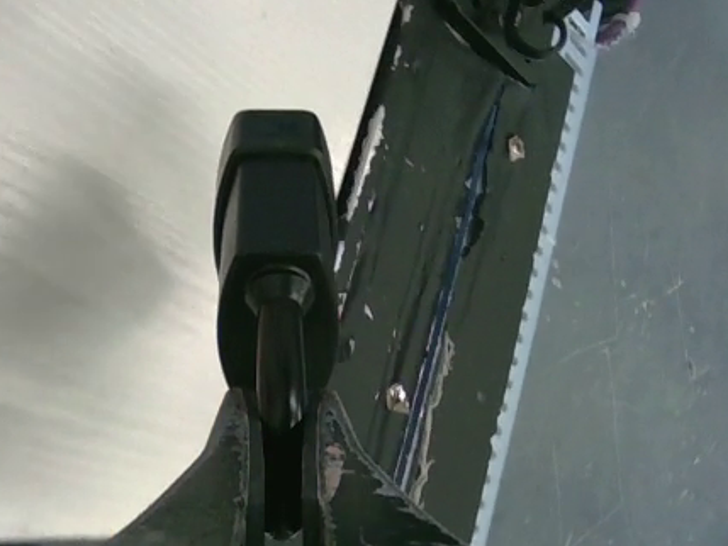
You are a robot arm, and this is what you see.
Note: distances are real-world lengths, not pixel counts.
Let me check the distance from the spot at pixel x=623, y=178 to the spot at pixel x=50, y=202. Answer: About 0.318 meters.
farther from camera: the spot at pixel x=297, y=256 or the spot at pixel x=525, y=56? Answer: The spot at pixel x=525, y=56.
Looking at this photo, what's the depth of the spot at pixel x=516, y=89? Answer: 0.342 meters or so.
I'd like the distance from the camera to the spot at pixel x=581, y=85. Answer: Looks like 0.384 meters.
